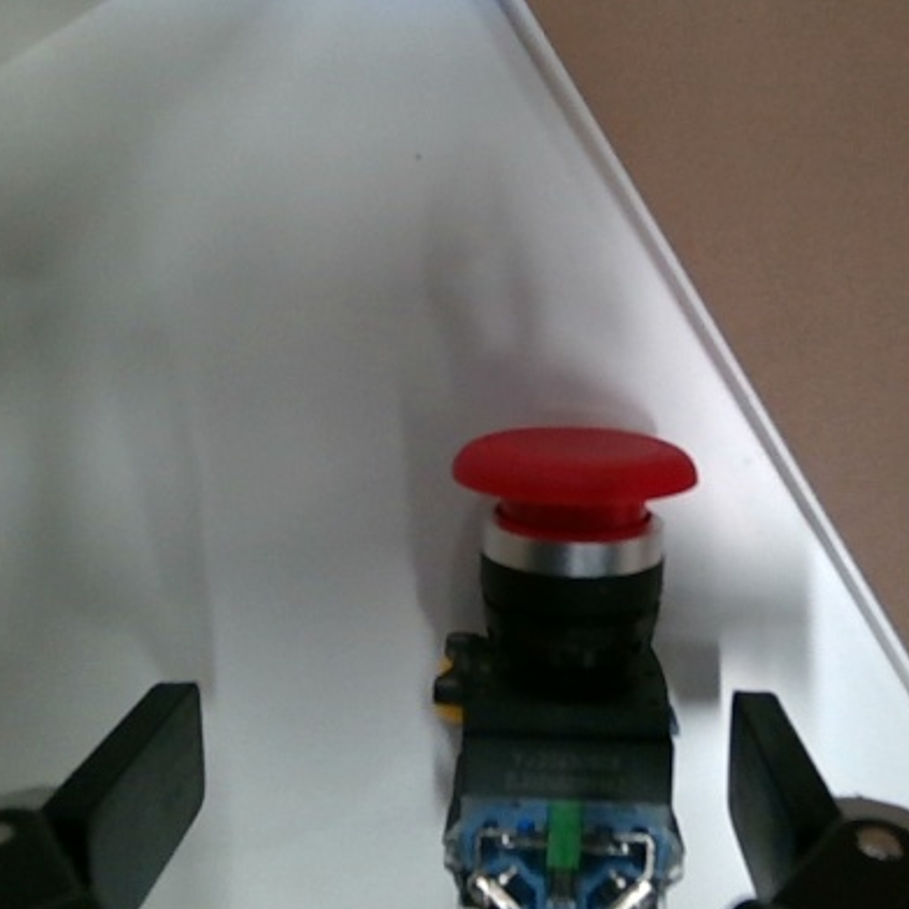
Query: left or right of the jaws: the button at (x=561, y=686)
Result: Right.
